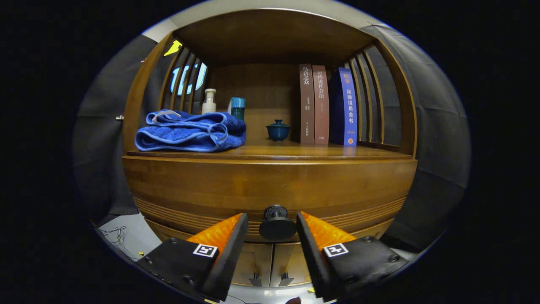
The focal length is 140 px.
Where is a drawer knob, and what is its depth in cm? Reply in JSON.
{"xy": [277, 222], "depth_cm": 12.1}
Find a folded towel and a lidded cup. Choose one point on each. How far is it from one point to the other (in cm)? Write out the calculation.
Folded towel: pixel (190, 131), depth ≈ 16.0 cm
Lidded cup: pixel (277, 131), depth ≈ 37.2 cm
Gap across the image ≈ 13.1 cm
Depth gap = 37.2 − 16.0 = 21.2 cm
Straight-line distance = √(gap across the image² + depth gap²) = √(13.1² + 21.2²) = 24.9 cm
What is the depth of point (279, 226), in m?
0.122
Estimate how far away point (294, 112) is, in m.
0.467
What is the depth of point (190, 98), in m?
0.341
